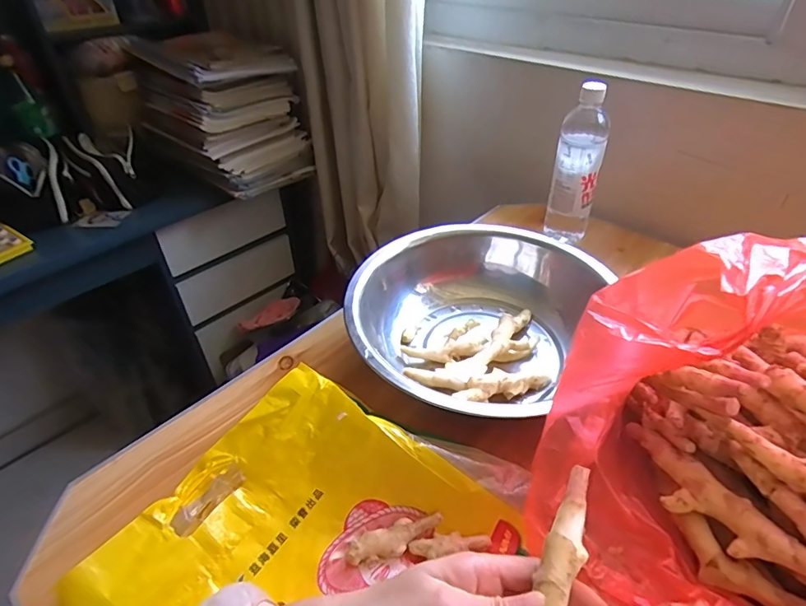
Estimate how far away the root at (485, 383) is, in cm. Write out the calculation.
Opposite edges: (408, 376), (550, 376)
Real size ≈ 15.1 cm
Size in the image = 550 - 408 = 142 px
Focal length ≈ 470 px
Depth = focal length × real size / size in the image = 470 × 15.1 / 142 = 50.0 cm
